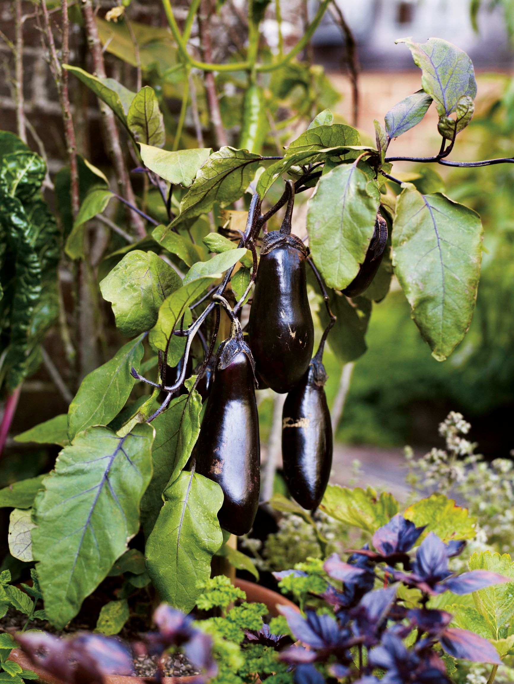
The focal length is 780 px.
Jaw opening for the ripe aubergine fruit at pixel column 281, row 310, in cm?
About 5.2 centimetres across.

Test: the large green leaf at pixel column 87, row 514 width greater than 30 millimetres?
yes

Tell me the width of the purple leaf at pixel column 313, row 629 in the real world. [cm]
About 2.2 centimetres, judging by the image.

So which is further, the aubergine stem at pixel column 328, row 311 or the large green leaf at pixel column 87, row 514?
That's the aubergine stem.

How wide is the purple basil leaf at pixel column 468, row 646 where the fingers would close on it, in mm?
Maybe 21 millimetres.

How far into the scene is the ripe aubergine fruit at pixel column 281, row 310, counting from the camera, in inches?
26.8 inches.

